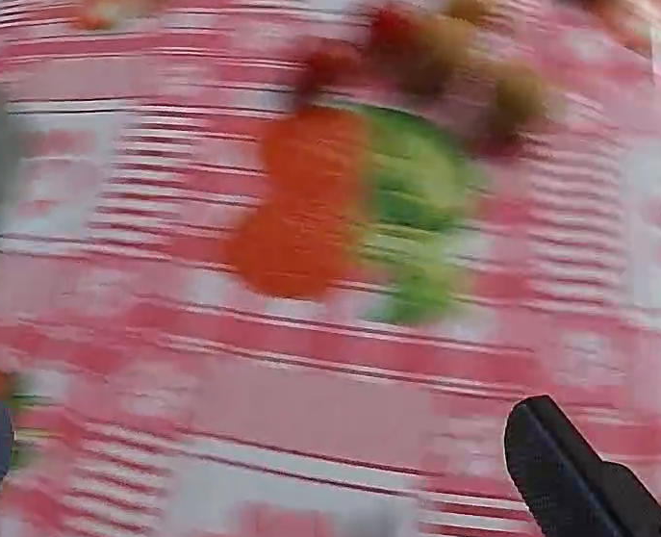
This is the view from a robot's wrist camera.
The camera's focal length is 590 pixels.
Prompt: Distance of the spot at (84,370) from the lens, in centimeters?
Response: 17.8 cm

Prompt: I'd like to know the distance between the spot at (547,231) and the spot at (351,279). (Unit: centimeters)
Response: 6.5 cm

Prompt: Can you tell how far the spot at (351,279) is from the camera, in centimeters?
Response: 18.3 cm

